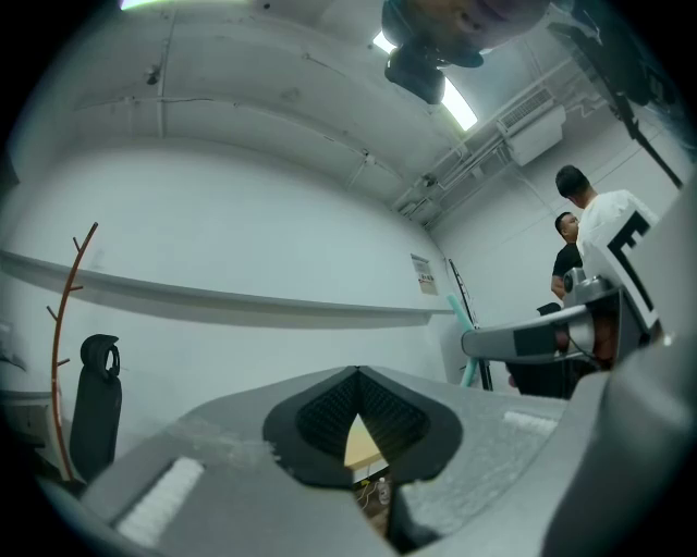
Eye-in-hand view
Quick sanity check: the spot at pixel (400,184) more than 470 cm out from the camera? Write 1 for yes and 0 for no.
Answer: 0
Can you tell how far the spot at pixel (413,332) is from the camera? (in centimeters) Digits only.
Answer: 156.6
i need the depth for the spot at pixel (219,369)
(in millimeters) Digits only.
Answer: 679
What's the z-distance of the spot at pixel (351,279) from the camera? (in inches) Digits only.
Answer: 48.6
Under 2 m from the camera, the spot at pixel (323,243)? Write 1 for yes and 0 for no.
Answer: 1
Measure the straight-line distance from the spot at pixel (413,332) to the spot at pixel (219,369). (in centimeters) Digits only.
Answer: 160.9
